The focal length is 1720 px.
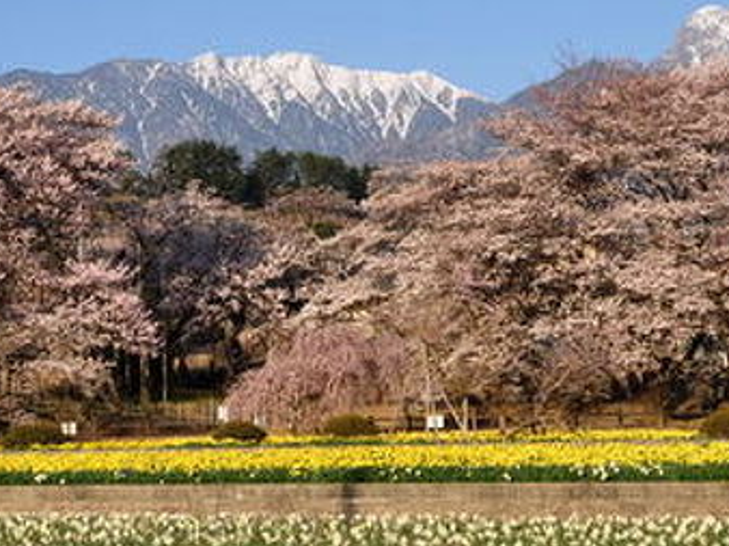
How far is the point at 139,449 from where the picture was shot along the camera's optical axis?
2899cm

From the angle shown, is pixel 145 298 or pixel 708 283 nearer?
pixel 708 283

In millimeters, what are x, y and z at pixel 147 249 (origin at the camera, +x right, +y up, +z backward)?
(-7167, 779, -56674)

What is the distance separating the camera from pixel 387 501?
20212 millimetres

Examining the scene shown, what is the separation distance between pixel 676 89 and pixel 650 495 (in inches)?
1044

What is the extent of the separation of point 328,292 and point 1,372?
8662 mm

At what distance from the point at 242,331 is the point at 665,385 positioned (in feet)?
59.3

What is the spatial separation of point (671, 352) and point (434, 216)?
749 centimetres

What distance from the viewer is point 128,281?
50407 mm

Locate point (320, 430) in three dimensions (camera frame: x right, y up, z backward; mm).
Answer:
(-941, -3328, -36600)

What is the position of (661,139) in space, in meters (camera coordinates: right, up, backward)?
(7.47, 3.38, -43.60)

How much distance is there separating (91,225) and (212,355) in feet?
58.8

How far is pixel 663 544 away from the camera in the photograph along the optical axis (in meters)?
16.6

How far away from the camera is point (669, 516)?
19.0 m

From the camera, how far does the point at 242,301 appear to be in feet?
184

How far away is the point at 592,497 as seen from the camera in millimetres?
19632

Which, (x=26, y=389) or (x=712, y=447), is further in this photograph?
(x=26, y=389)

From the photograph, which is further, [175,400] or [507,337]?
[175,400]

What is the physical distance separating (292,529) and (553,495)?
3151 millimetres

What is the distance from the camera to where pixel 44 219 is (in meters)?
47.3

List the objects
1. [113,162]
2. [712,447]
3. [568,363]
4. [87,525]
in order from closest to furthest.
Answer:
[87,525]
[712,447]
[568,363]
[113,162]

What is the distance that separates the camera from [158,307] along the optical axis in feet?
182

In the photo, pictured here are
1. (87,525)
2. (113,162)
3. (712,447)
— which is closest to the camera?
(87,525)
